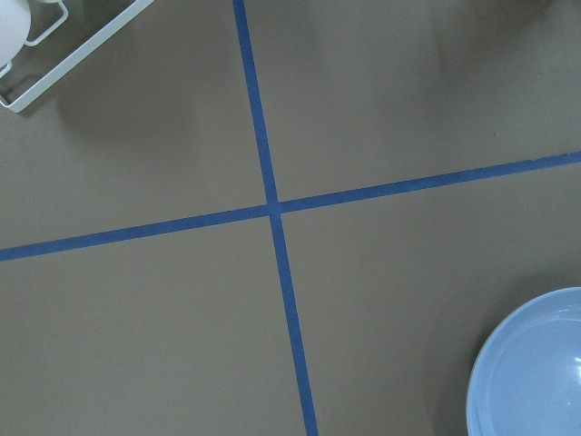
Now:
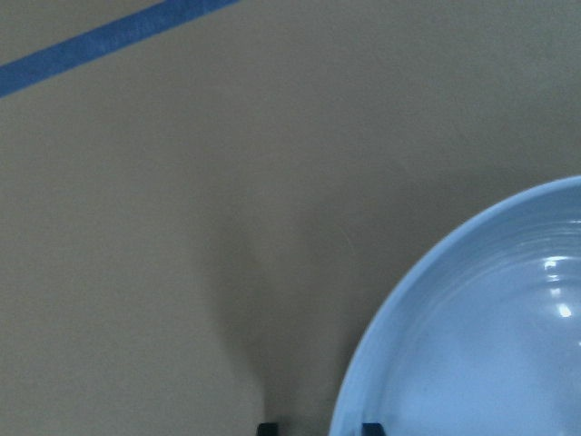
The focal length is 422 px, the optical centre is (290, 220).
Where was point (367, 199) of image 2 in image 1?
[496, 301]
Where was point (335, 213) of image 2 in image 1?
[481, 303]
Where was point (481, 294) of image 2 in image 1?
[536, 357]
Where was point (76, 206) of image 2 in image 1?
[381, 270]
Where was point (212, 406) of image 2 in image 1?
[410, 367]
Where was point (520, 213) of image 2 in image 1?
[562, 326]
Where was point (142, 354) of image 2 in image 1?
[389, 336]
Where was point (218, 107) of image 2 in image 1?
[445, 246]
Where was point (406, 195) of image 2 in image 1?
[513, 304]
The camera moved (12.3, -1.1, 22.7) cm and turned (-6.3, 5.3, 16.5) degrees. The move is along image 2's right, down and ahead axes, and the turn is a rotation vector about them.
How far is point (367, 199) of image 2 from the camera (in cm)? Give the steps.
Same point in image 1: (496, 301)
Lens distortion: small
Without the rotation = (496, 301) rotated by (6.3, -5.3, -16.5) degrees = (456, 199)
Parallax in x = 456 - 367 = 89 px
Pixels from centre = 456 - 290 = 166 px
Depth = (focal length * move right - pixels from centre * move ahead) / parallax = (422 * 12.3 - 166 * 22.7) / 89 = (5190.6 - 3768.2) / 89 = 1422.4 / 89 = 16.0 cm
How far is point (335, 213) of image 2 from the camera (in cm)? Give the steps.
Same point in image 1: (481, 303)
Lens distortion: small
Without the rotation = (481, 303) rotated by (6.3, -5.3, -16.5) degrees = (443, 205)
Parallax in x = 443 - 335 = 108 px
Pixels from centre = 443 - 290 = 153 px
Depth = (focal length * move right - pixels from centre * move ahead) / parallax = (422 * 12.3 - 153 * 22.7) / 108 = (5190.6 - 3473.1) / 108 = 1717.5 / 108 = 15.9 cm
